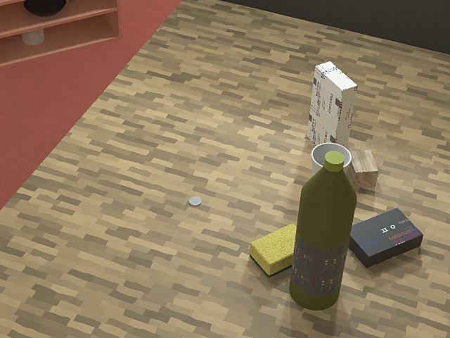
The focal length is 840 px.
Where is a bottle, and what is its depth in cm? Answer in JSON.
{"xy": [322, 235], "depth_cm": 131.8}
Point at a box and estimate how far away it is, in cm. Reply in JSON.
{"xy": [383, 237], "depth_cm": 153.0}
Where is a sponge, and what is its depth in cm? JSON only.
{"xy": [274, 251], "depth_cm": 149.1}
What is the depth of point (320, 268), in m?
1.369
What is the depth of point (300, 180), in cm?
168.4
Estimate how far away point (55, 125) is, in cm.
298.0
